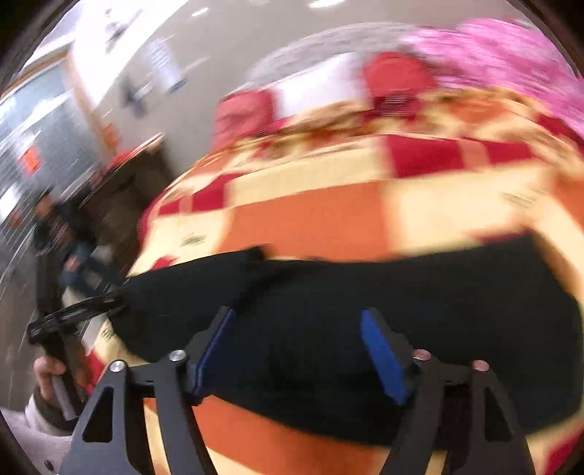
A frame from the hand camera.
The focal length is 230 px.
**Question:** Guess how far the spot at (x=412, y=398) is from the lens.
**Answer:** It's 53 mm away.

**Question:** Depth to the spot at (x=425, y=202), please.
**Answer:** Maybe 220 mm.

**Question:** From where this photo was taken, how far away is the spot at (x=185, y=185)?
**Answer:** 698 mm.

**Question:** I want to know how far the spot at (x=425, y=202) is from the spot at (x=412, y=398).
**Answer:** Just about 224 mm.

**Question:** distance camera the spot at (x=382, y=178)
**Answer:** About 255 mm from the camera.

**Question:** How far from the spot at (x=198, y=164) is the spot at (x=185, y=185)?
**Answer:** About 239 mm.

**Question:** The spot at (x=382, y=178) to the spot at (x=187, y=201), how far?
**Answer:** Looks like 364 mm.

**Question:** I'd like the distance from the camera to the spot at (x=417, y=238).
**Answer:** Roughly 200 mm.

